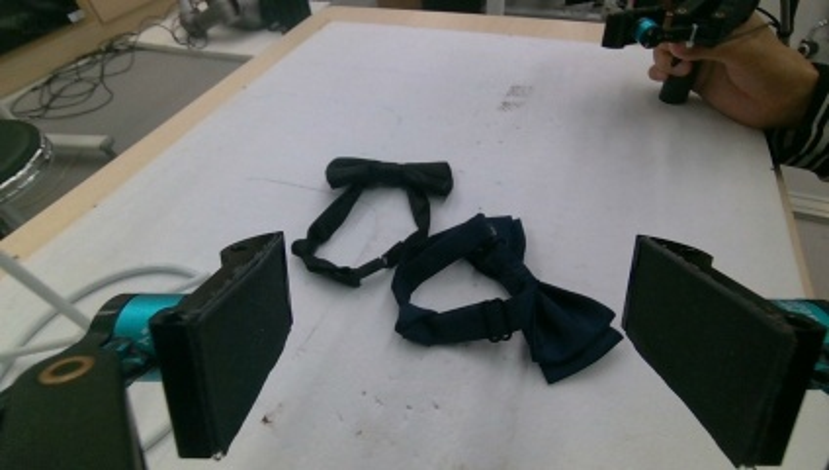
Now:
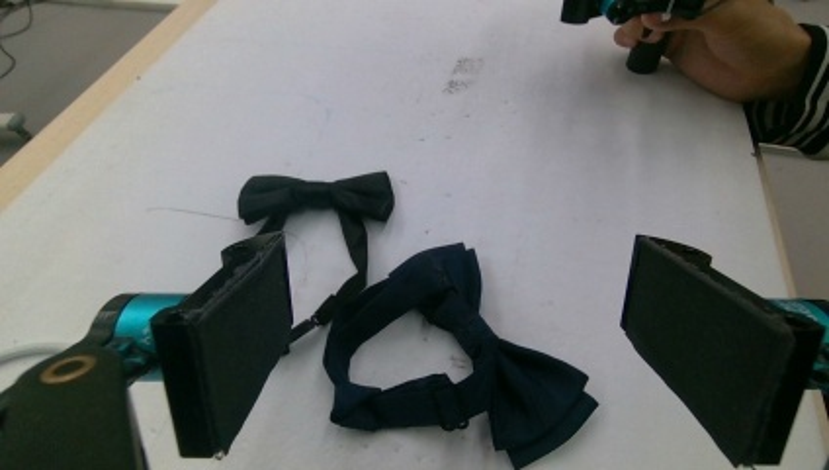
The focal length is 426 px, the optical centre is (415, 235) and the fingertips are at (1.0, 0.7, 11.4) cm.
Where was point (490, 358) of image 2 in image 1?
[531, 291]
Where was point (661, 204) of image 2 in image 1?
[685, 201]
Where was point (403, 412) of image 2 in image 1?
[456, 326]
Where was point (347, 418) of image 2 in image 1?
[408, 329]
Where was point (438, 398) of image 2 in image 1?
[487, 312]
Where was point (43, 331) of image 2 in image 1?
[165, 257]
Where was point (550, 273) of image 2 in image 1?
[585, 244]
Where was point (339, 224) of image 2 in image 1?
[406, 197]
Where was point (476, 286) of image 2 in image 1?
[520, 245]
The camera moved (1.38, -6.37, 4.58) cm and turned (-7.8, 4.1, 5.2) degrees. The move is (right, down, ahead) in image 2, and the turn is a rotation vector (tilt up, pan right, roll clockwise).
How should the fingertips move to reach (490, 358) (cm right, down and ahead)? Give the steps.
In image 1: (531, 291)
Lens distortion: small
With the camera's turn undone = (531, 291) rotated by (7.8, -4.1, -5.2) degrees = (500, 223)
Disparity in y = 223 - 358 = -135 px
Pixels from centre = 223 - 235 = -12 px
Depth = (focal length · move down - pixels from centre · move ahead) / disparity = (426 · (-6.37) - (-12) · 4.58) / (-135) = (-2713.62 - (-54.96)) / (-135) = -2658.66 / (-135) = 19.7 cm
Right of the camera = (x - centre x) · depth / focal length = (490 - 415) · 19.7 / 426 = 3.5 cm
Down from the camera = (y - centre y) · depth / focal length = (358 - 235) · 19.7 / 426 = 5.7 cm
Offset = (right, down, depth) - fingertips = (3.5, 5.7, 19.7) - (1.0, 0.7, 11.4) = (2.5, 5.0, 8.3) cm
Would closing now pinch that exact spot? no
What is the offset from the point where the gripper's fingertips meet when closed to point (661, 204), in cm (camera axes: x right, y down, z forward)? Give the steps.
In image 1: (685, 201)
Lens distortion: small
With the camera's turn undone = (685, 201) rotated by (7.8, -4.1, -5.2) degrees = (643, 122)
Disparity in y = 122 - 204 = -82 px
Pixels from centre = 122 - 235 = -113 px
Depth = (focal length · move down - pixels from centre · move ahead) / disparity = (426 · (-6.37) - (-113) · 4.58) / (-82) = (-2713.62 - (-517.54)) / (-82) = -2196.08 / (-82) = 26.8 cm
Right of the camera ≈ 15.7 cm
Down from the camera ≈ -1.9 cm
Offset = (right, down, depth) - fingertips = (15.7, -1.9, 26.8) - (1.0, 0.7, 11.4) = (14.7, -2.6, 15.4) cm
Would closing now pinch that exact spot? no
